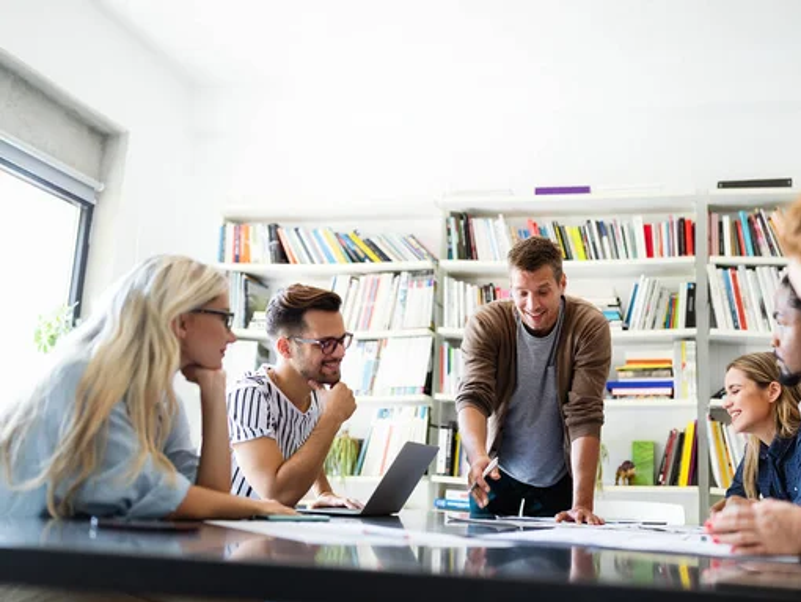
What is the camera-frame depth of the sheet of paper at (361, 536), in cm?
107.7
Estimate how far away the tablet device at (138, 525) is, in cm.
105.6
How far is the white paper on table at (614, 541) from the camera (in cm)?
117.2
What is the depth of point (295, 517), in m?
1.355
